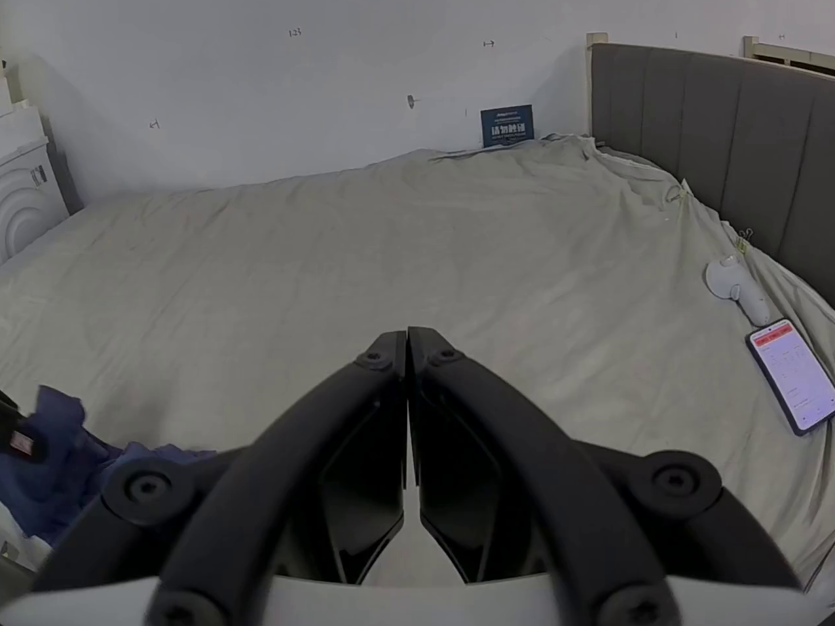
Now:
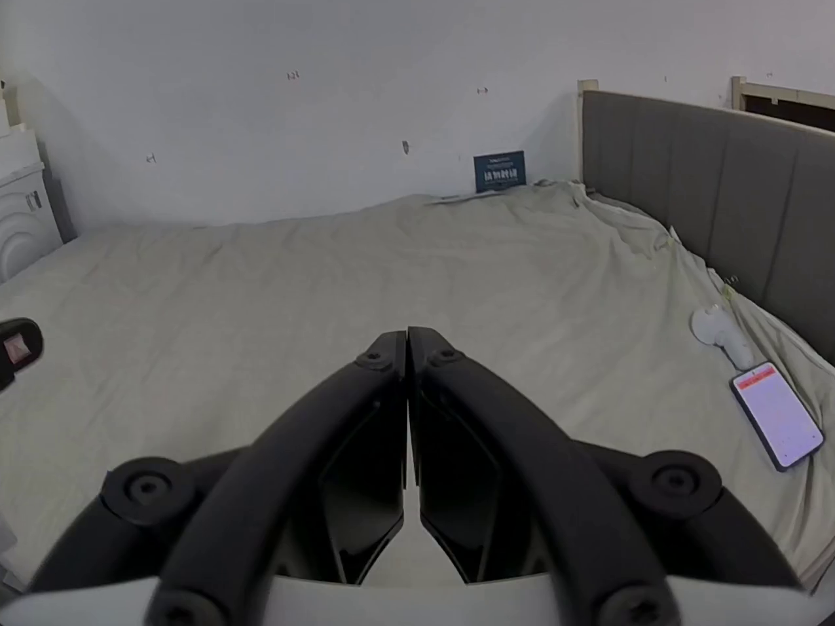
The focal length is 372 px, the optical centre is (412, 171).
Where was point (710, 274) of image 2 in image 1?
[724, 227]
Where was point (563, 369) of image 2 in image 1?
[573, 320]
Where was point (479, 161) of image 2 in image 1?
[486, 115]
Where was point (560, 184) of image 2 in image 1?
[570, 139]
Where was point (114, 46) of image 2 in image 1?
[115, 15]
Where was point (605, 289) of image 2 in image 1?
[616, 239]
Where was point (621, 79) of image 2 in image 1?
[631, 34]
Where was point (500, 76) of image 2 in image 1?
[506, 29]
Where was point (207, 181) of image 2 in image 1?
[211, 144]
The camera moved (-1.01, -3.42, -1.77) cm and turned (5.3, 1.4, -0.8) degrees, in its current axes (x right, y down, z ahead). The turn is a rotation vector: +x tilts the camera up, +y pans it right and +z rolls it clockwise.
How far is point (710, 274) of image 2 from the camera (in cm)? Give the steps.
In image 1: (724, 227)
Lens distortion: too large to triangulate
Depth by eye ≈ 49.8 cm
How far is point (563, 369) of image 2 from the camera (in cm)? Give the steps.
In image 1: (573, 320)
Lens distortion: too large to triangulate
Depth by eye ≈ 44.3 cm
